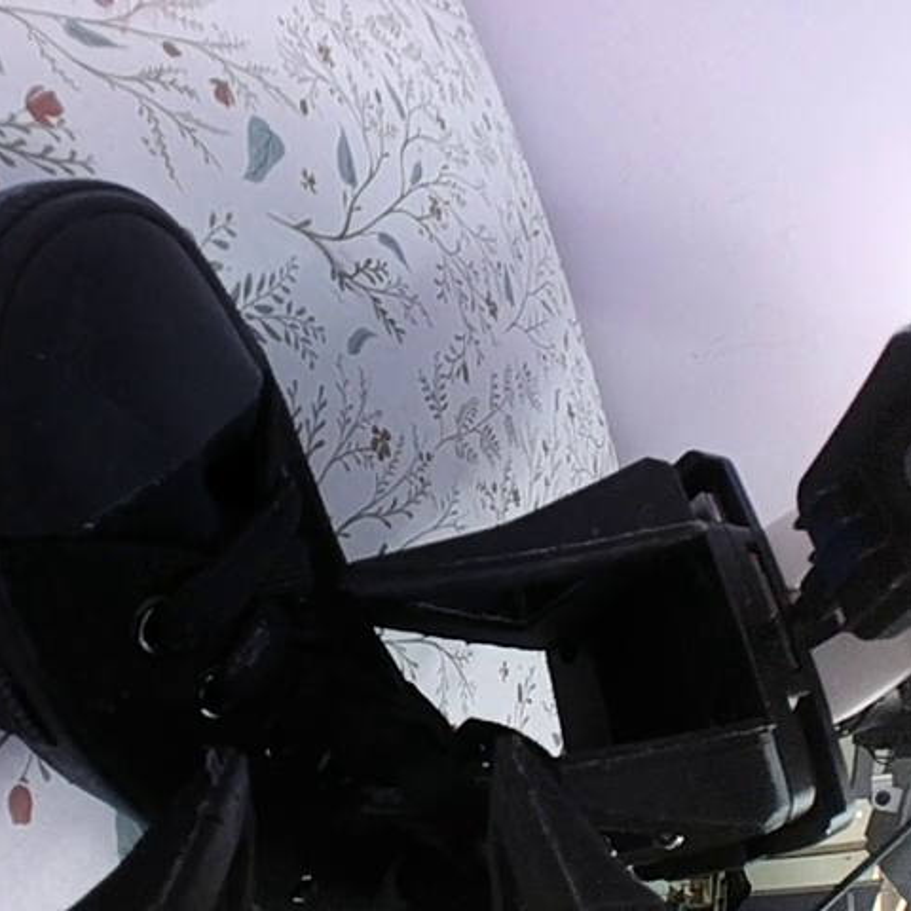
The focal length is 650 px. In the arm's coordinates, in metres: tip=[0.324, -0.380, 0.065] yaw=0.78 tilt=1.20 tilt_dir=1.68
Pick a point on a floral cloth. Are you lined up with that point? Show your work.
Floral cloth: pixel (327, 141)
Where the gripper would land if lowered straight down: (292, 766)
Offset right in the image ~ 0.055 m
Offset up in the image ~ 0.221 m
Image right, in the arm's axes = (cos(yaw), sin(yaw)) = (cos(0.78), sin(0.78)) = (0.711, 0.703)
Image up, in the arm's axes = (-sin(yaw), cos(yaw)) = (-0.703, 0.711)
Move = offset right * image right + offset up * image up = 0.055 * (0.711, 0.703) + 0.221 * (-0.703, 0.711) = (-0.116, 0.196) m
Goal = tip + move = (0.324, -0.380) + (-0.116, 0.196) = (0.208, -0.184) m
Distance to move = sqrt((-0.116)**2 + 0.196**2) = 0.228 m
Lined up (within 0.02 m)? 0.228 >= 0.02, so no
